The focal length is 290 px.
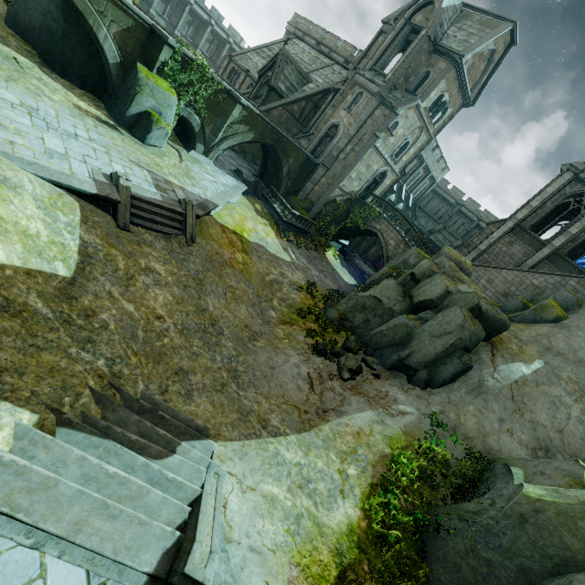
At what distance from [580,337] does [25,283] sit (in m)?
24.0

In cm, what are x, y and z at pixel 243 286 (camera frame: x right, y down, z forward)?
(-252, -31, 1505)

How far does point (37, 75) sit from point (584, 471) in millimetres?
26226

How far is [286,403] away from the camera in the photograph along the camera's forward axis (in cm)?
1049

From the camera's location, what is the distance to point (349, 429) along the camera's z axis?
34.1 ft

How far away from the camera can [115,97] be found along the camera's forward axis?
52.9ft

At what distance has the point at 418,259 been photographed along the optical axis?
23.1 metres

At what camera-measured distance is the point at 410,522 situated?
7.88 meters

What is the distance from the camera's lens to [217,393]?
30.0 ft

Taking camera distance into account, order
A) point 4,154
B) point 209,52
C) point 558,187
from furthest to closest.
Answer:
point 209,52 > point 558,187 > point 4,154

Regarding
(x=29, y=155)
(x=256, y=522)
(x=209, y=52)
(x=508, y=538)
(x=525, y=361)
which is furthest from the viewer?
(x=209, y=52)

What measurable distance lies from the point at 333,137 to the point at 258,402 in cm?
2665

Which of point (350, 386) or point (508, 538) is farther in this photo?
point (350, 386)

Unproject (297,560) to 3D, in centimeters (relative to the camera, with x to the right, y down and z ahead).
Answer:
(11, 613, 668)

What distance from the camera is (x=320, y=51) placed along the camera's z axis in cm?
3503

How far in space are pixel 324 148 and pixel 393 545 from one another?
32.3 m

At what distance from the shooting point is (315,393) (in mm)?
11391

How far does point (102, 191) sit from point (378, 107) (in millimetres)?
24776

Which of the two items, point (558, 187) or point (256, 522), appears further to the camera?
point (558, 187)

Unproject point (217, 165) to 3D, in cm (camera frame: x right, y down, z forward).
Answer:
(-593, -995, 2300)

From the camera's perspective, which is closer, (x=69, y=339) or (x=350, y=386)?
(x=69, y=339)

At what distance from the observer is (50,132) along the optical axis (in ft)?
36.8

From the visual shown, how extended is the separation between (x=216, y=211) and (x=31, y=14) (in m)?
12.8
